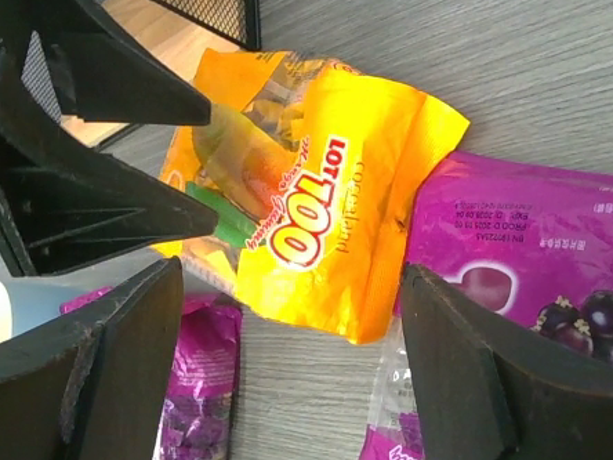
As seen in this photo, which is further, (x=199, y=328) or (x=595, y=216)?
(x=199, y=328)

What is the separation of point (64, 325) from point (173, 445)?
0.838 ft

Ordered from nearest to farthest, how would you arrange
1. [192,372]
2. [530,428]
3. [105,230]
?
[530,428] → [105,230] → [192,372]

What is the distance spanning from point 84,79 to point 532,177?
206mm

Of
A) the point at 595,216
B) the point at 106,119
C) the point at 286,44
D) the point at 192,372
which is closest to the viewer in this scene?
the point at 595,216

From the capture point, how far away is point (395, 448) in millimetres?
219

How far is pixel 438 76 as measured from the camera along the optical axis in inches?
11.49

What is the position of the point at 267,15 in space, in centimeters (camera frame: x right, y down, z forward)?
(-2.9, -15.8, 39.2)

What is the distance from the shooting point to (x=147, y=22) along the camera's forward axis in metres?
0.477

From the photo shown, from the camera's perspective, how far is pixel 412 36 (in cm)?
30.7

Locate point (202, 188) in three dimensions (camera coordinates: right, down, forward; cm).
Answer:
(-5.6, -2.2, 29.0)

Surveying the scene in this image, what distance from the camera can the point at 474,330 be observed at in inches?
3.79

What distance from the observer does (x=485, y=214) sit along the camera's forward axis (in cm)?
21.4

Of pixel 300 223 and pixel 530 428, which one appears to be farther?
pixel 300 223

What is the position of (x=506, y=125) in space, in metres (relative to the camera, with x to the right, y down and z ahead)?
(0.098, -0.051, 0.264)

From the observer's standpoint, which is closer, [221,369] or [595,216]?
[595,216]

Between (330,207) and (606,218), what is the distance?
0.115 metres

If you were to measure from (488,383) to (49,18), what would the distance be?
0.231m

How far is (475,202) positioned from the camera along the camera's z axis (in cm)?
21.9

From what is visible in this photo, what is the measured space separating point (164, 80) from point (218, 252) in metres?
0.091

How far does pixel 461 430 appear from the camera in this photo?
9.7 centimetres

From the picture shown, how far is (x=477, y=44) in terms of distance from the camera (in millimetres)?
279

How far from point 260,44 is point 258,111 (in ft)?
0.397
